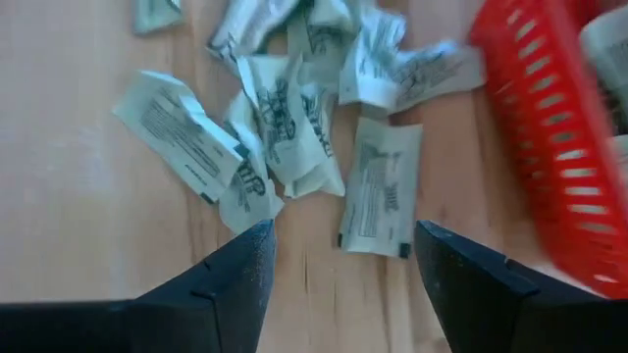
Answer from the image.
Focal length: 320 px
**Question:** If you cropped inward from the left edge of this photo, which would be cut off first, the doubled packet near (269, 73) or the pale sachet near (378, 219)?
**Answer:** The doubled packet

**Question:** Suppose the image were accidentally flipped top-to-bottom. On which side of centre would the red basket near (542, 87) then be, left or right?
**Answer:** Right

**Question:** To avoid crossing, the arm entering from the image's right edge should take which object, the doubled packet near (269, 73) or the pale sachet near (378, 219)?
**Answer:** The pale sachet

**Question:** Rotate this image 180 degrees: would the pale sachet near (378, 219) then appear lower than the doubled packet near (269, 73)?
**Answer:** No

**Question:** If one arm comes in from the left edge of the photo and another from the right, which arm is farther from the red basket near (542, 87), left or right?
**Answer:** Left

